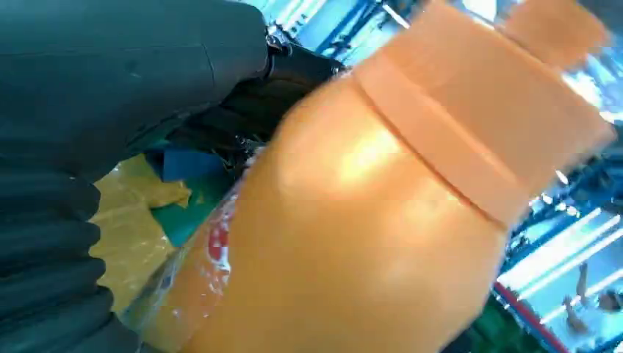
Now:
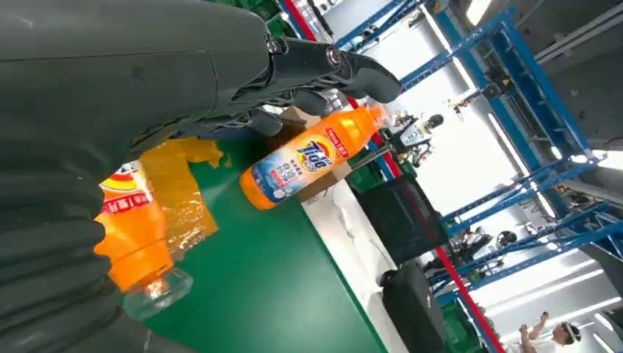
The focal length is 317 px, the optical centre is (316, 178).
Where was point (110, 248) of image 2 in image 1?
hidden
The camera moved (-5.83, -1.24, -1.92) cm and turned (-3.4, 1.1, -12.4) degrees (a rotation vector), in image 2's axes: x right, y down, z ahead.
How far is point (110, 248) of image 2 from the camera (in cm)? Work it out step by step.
In image 1: hidden, so can't triangulate
Depth by eye ≈ 26.7 cm
